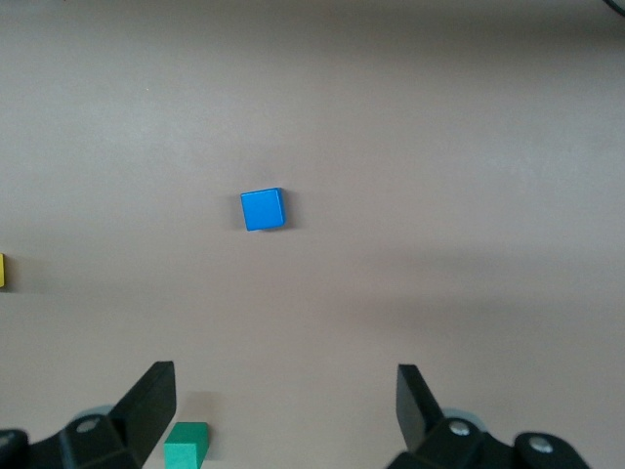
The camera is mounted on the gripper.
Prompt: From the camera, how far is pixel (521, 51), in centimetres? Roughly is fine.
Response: 51 cm

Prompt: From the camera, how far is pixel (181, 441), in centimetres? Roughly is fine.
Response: 55 cm

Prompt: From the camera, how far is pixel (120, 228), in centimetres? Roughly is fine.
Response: 55 cm

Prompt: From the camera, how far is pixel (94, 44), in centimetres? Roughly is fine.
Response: 51 cm

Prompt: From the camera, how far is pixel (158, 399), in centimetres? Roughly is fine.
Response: 13 cm

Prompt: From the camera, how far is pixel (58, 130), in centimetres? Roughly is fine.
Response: 53 cm

